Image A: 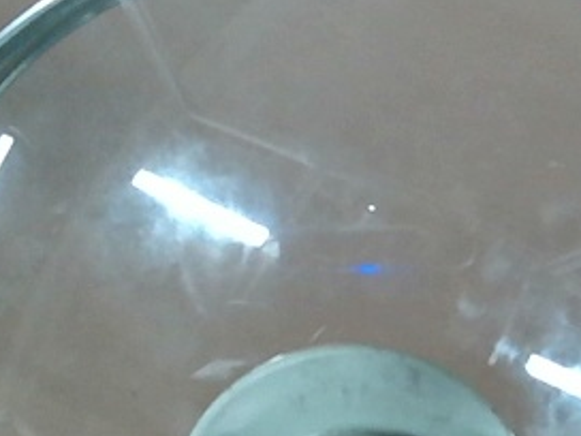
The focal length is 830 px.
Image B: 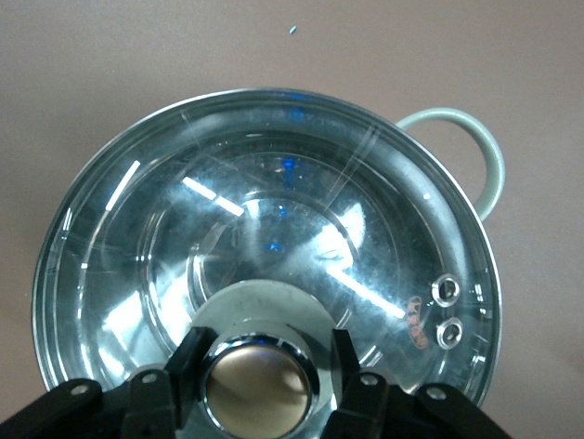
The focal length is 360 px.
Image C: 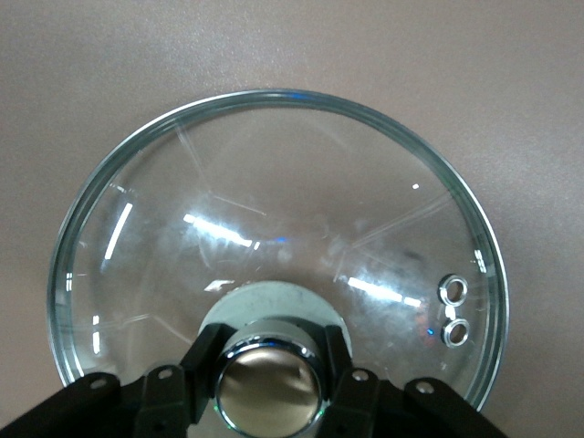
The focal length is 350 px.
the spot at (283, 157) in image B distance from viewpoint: 0.19 metres.
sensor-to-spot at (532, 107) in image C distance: 0.17 metres.
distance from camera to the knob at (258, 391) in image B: 0.13 metres.
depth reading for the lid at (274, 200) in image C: 0.18 metres.
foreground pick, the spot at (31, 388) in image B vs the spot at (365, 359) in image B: The spot at (365, 359) in image B.
